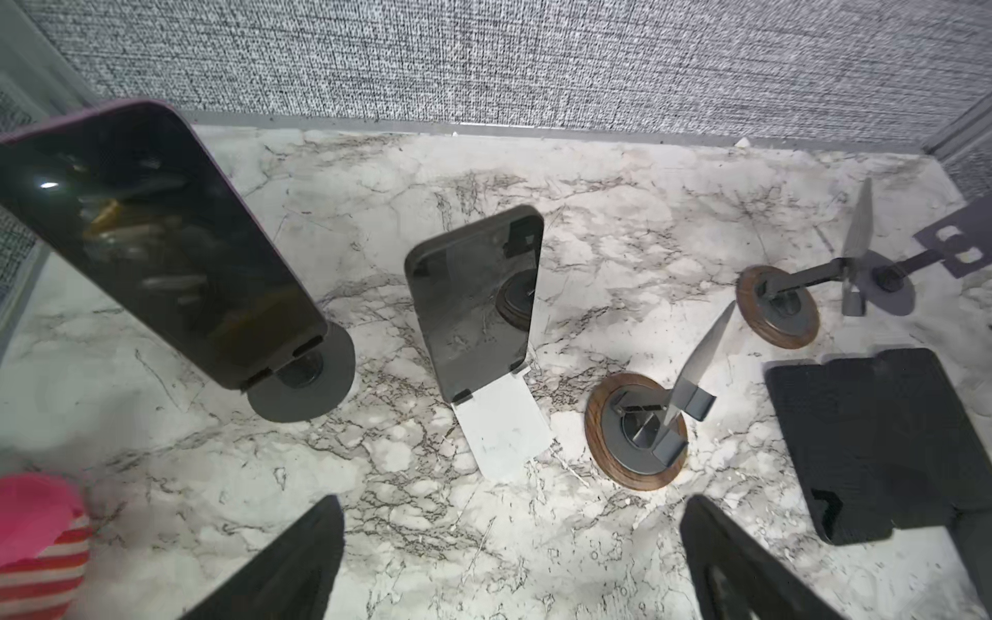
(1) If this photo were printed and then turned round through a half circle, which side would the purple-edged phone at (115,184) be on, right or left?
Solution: right
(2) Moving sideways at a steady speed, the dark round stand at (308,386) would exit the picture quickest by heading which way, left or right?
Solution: left
